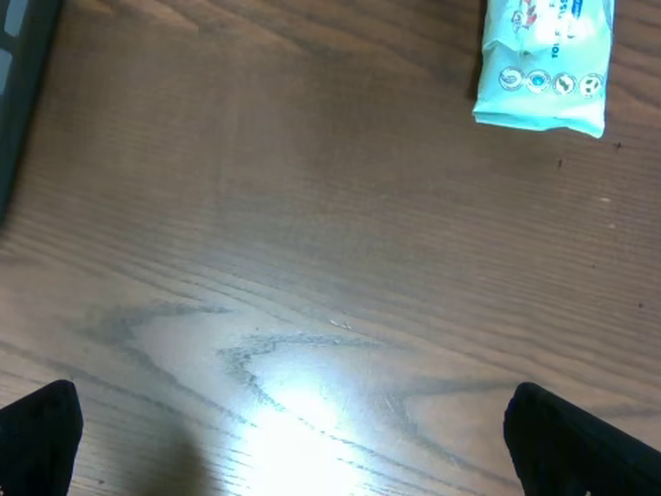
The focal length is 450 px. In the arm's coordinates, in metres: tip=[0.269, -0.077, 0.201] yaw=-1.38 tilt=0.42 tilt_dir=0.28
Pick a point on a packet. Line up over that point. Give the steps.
Packet: at (548, 39)
Going straight down, the gripper lands at: (298, 286)
Offset right in the image ≈ 0.144 m
Offset up in the image ≈ 0.150 m
Image right, in the arm's axes = (cos(yaw), sin(yaw)) = (cos(-1.38), sin(-1.38)) = (0.190, -0.982)
Image up, in the arm's axes = (-sin(yaw), cos(yaw)) = (0.982, 0.190)
Move = offset right × image right + offset up × image up = 0.144 × (0.190, -0.982) + 0.150 × (0.982, 0.190) = (0.175, -0.113) m
New position = tip + move = (0.269, -0.077) + (0.175, -0.113) = (0.444, -0.190) m
Distance to move = √(0.175² + (-0.113)²) = 0.208 m
Lined up before the move (within 0.02 m)? 0.208 ≥ 0.02, so no
